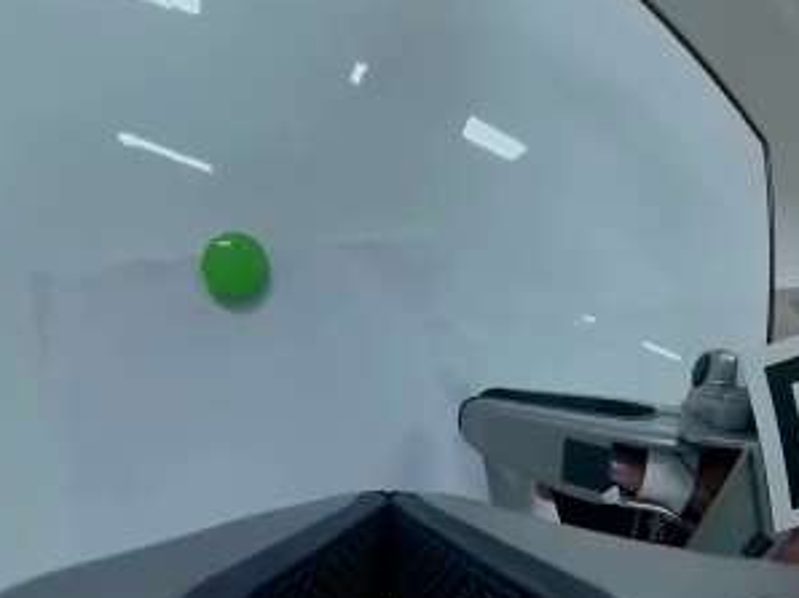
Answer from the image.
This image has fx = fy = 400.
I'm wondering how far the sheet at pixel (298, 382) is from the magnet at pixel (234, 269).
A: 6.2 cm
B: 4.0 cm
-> A
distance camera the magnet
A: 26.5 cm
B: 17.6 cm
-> B
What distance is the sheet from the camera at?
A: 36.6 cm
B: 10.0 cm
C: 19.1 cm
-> C
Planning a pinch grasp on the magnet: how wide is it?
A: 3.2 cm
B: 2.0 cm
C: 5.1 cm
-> A
